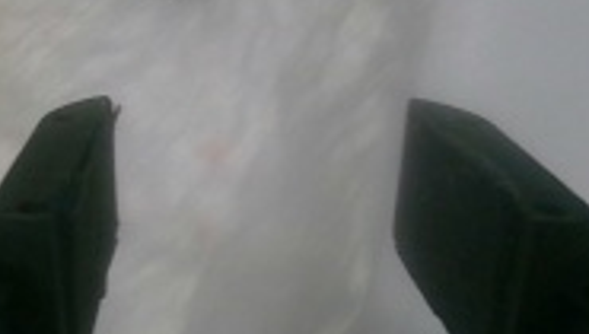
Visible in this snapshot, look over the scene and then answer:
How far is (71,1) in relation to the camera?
0.698ft

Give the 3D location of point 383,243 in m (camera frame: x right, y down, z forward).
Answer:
(0.020, 0.018, 0.170)

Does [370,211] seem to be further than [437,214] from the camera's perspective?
Yes

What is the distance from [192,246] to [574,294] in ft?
0.317

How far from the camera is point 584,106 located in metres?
0.198

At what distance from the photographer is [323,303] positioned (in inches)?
6.23

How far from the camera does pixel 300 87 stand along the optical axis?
0.189 metres

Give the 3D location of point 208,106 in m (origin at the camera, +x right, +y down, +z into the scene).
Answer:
(-0.023, -0.016, 0.184)

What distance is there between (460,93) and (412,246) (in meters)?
0.104

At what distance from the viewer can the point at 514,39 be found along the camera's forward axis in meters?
0.209

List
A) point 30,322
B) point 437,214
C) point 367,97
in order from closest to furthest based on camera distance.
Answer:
1. point 30,322
2. point 437,214
3. point 367,97

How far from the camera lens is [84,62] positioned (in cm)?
19.6

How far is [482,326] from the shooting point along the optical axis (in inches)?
3.39

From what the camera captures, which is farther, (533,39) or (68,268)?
(533,39)

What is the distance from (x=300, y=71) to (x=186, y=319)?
0.078 metres

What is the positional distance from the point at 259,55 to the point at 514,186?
124 millimetres

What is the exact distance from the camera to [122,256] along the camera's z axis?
0.158 metres

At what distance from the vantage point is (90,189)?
84 millimetres

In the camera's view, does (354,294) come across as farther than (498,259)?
Yes

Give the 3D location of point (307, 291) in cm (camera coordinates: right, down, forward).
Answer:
(0.2, 2.8, 15.8)

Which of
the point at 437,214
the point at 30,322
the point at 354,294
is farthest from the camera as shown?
the point at 354,294

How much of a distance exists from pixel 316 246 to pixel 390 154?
3.4 cm

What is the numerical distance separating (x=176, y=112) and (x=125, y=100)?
1.6cm
